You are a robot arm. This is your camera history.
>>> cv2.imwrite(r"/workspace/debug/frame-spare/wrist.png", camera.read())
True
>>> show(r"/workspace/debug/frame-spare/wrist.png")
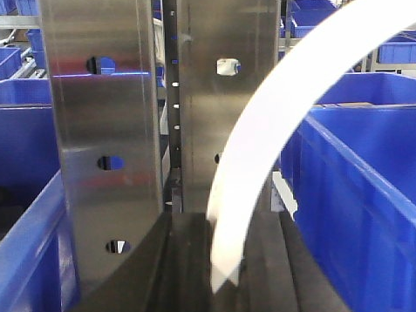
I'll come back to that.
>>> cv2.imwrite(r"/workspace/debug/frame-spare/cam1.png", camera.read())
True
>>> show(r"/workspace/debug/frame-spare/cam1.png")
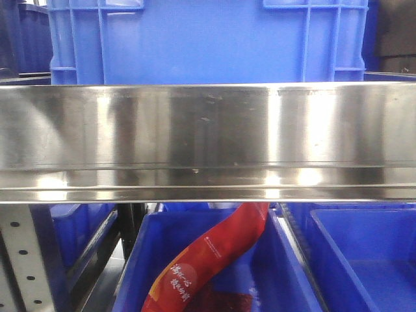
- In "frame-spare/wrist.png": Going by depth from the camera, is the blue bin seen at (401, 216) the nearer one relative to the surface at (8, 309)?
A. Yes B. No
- B
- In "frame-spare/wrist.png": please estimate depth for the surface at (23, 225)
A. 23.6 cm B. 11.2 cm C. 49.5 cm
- A
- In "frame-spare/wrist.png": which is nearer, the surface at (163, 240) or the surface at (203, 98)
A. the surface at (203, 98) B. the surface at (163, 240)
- B
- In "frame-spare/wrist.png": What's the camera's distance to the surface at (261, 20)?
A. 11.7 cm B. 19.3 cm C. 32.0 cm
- B
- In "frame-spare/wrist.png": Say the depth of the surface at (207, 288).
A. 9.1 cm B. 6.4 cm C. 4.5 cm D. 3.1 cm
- A
